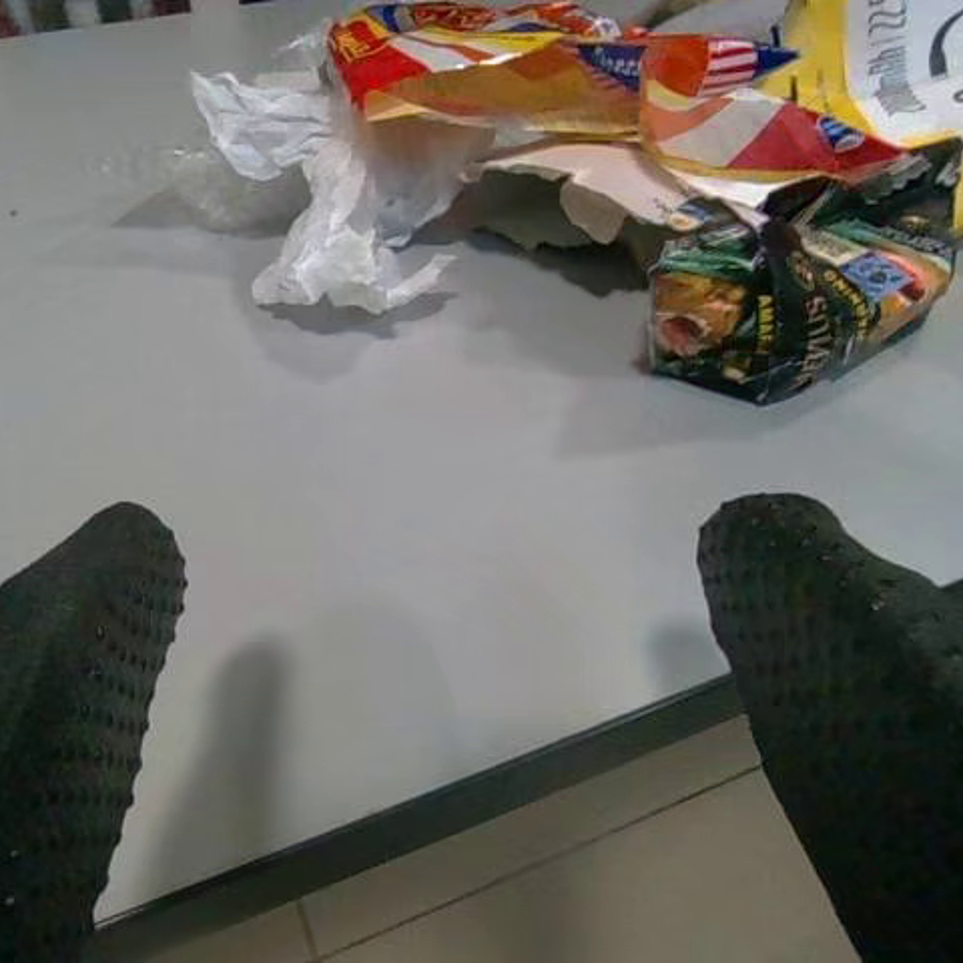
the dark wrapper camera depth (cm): 17.9
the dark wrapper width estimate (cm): 4.4
